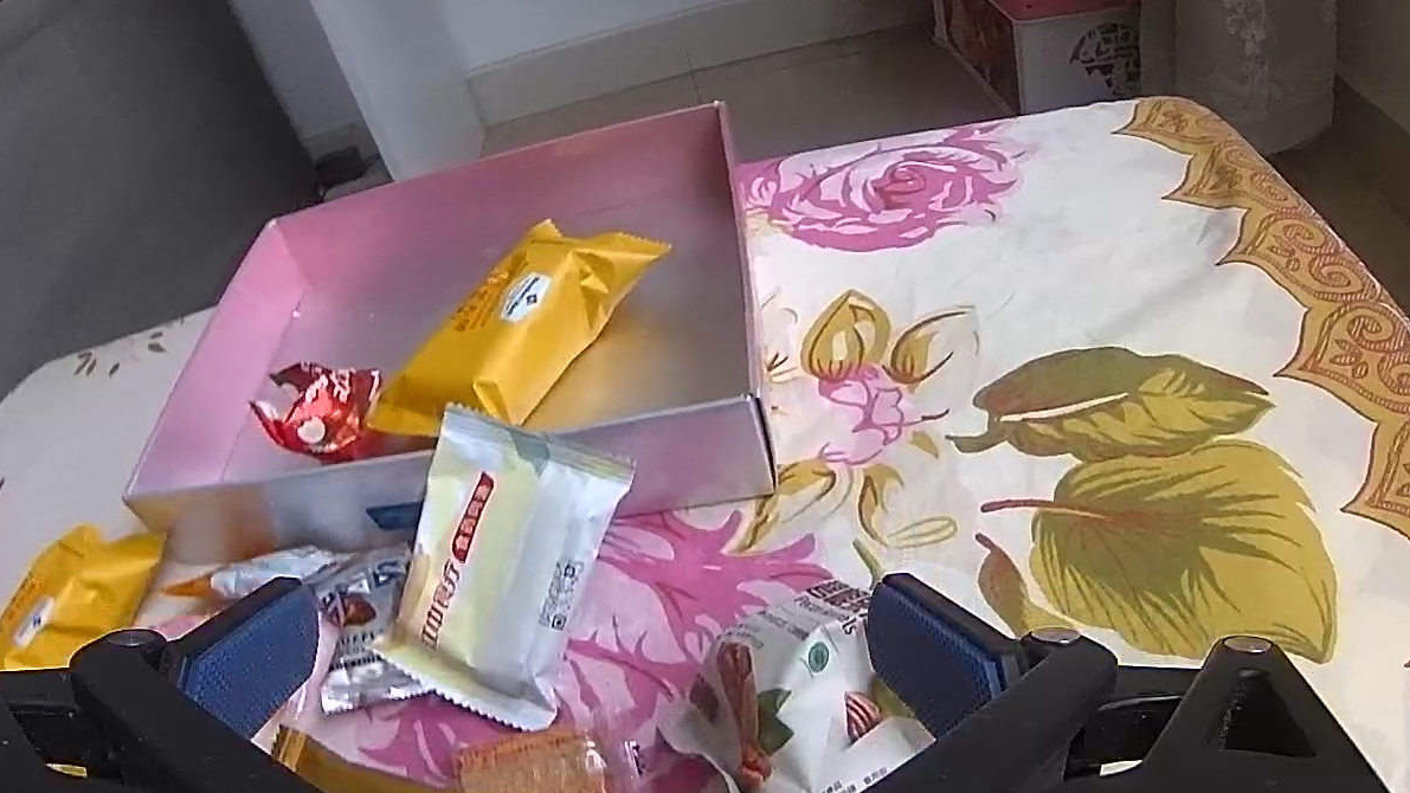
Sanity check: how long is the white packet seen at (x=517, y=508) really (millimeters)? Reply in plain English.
The actual length of the white packet seen at (x=517, y=508) is close to 87 mm.
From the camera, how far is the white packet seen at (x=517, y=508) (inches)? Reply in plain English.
Measured from the camera, the white packet seen at (x=517, y=508) is 10.4 in away.
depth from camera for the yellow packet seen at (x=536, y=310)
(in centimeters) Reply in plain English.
The distance between the lens and the yellow packet seen at (x=536, y=310) is 33.3 cm.
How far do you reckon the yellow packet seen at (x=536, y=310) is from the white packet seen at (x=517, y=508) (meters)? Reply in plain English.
The distance of the yellow packet seen at (x=536, y=310) from the white packet seen at (x=517, y=508) is about 0.093 m.
